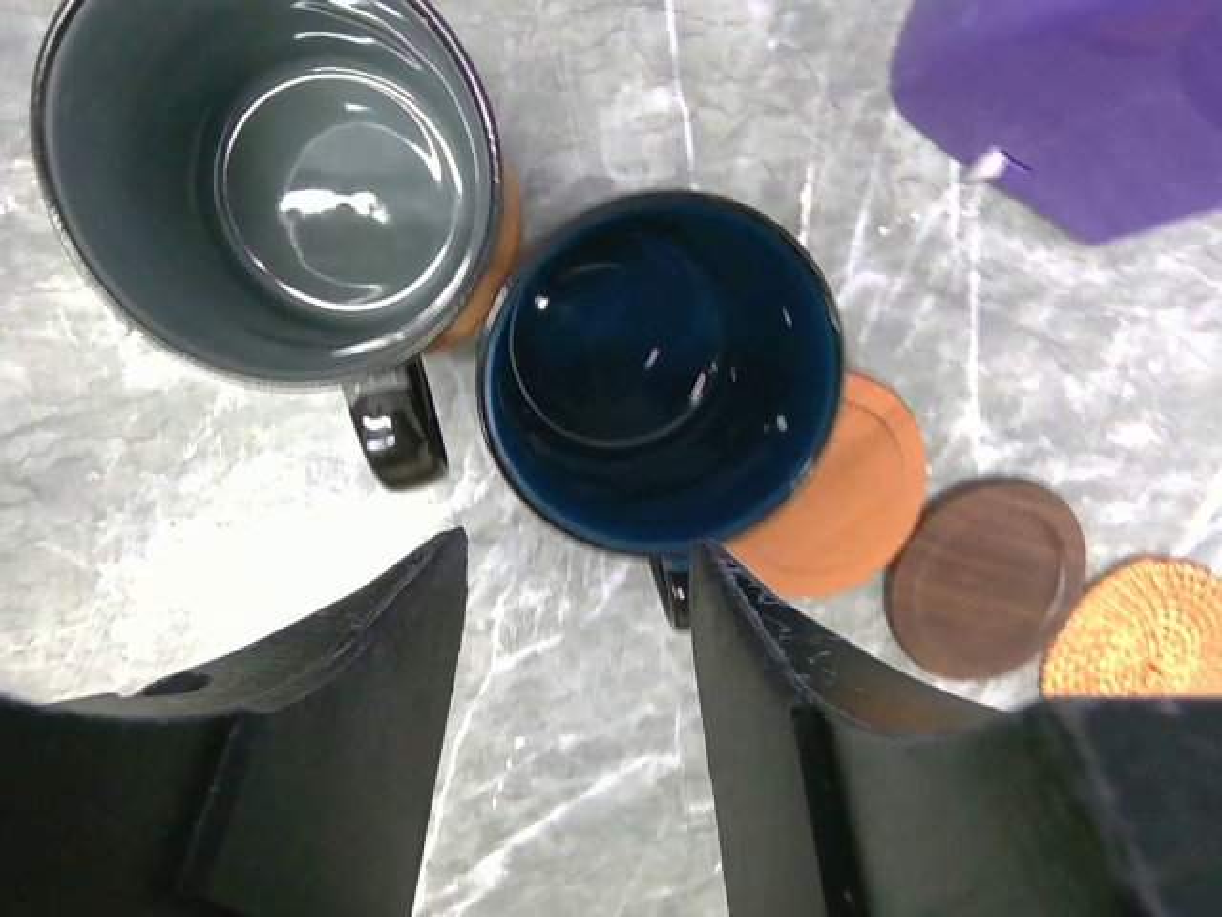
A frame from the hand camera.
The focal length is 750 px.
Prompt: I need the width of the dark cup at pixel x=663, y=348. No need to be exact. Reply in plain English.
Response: The physical width of the dark cup at pixel x=663, y=348 comes out to 9 cm.

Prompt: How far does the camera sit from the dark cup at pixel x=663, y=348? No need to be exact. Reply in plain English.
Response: The dark cup at pixel x=663, y=348 is at a depth of 26 cm.

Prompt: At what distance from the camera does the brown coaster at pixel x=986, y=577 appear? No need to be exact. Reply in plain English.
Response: In camera coordinates, the brown coaster at pixel x=986, y=577 has a depth of 31 cm.

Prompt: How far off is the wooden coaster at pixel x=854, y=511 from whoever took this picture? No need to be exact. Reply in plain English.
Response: The wooden coaster at pixel x=854, y=511 has a depth from the camera of 29 cm.

